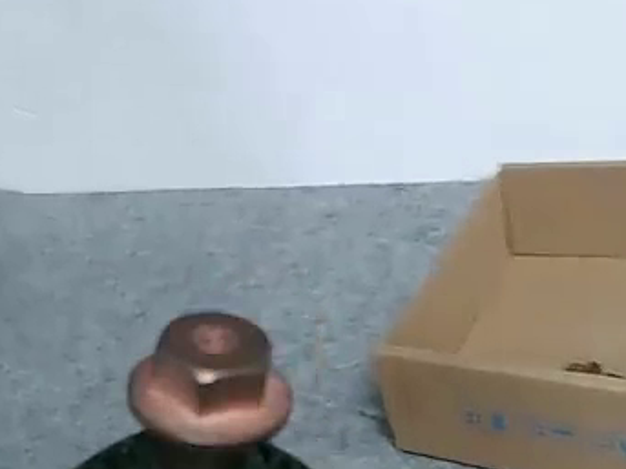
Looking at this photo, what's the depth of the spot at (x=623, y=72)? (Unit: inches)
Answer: 17.8 in
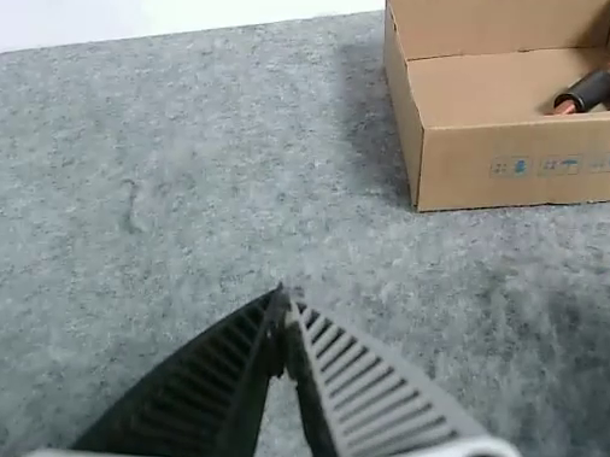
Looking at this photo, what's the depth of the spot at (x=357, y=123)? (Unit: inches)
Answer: 12.9 in
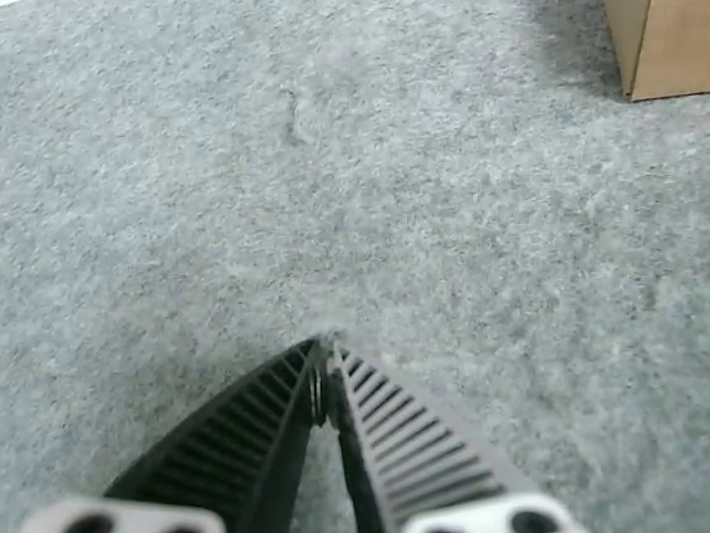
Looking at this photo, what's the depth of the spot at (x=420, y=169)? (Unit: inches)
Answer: 9.5 in
